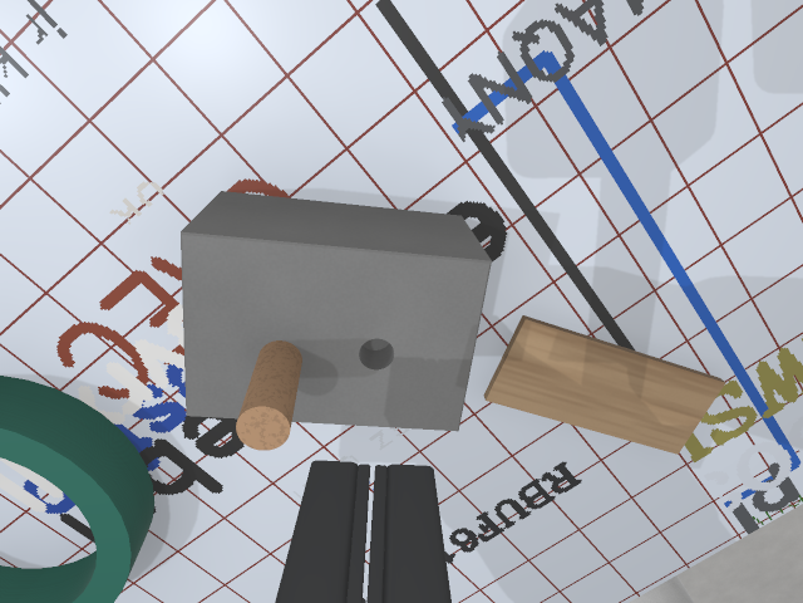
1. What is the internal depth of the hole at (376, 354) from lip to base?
1 cm
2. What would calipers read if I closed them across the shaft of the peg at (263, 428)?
1 cm
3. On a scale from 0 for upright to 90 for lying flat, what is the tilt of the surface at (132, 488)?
0°
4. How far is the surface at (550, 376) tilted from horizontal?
0°
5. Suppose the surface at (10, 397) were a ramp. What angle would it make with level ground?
90°
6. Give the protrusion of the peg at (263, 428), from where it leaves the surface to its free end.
3 cm
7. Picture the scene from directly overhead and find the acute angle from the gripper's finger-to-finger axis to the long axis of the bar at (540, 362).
16°
